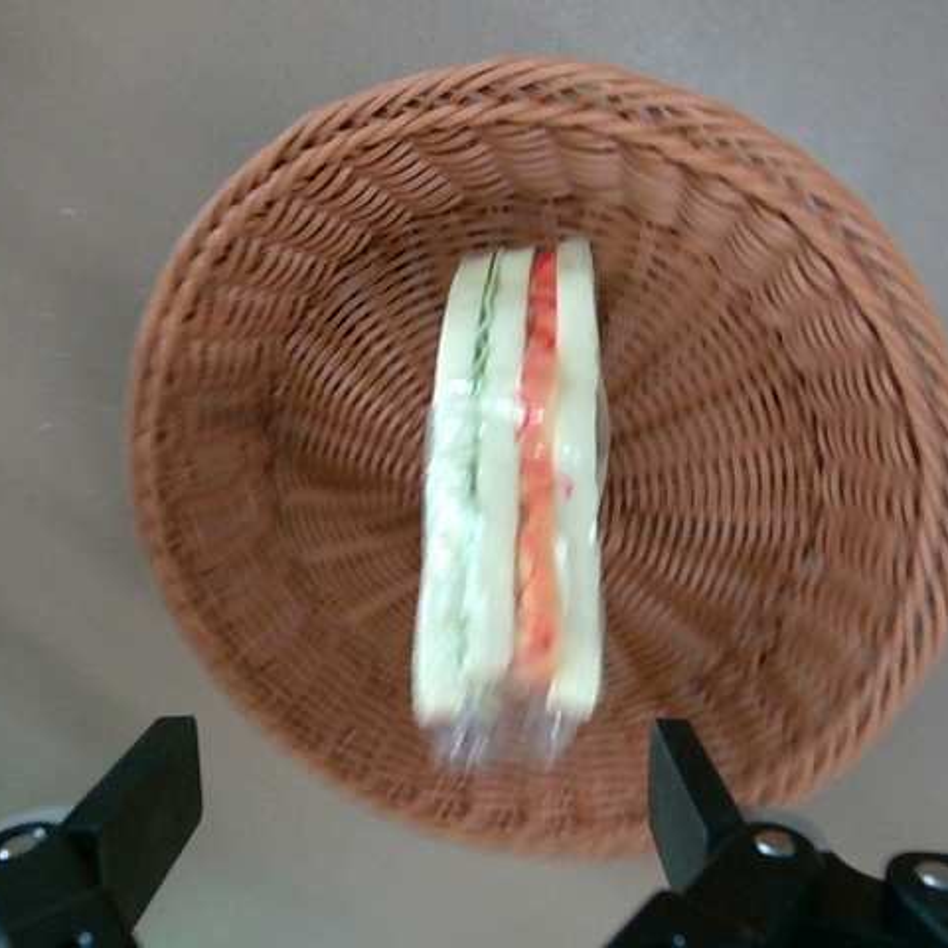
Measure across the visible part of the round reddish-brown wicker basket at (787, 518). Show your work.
Real span ≈ 28.3 cm
Edge pixels: (158, 577), (940, 333)
Apparent span = √((940 − 158)² + (577 − 333)²) = 819 px
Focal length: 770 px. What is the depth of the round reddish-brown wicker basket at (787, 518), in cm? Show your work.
Depth = focal length × real span / apparent span = 770 × 28.3 / 819 = 26.6 cm
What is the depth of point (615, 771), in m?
0.322
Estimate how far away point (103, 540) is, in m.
0.370
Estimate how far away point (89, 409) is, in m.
0.346
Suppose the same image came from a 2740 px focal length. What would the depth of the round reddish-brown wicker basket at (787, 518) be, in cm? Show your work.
Depth = focal length × real span / apparent span = 2740 × 28.3 / 819 = 94.7 cm
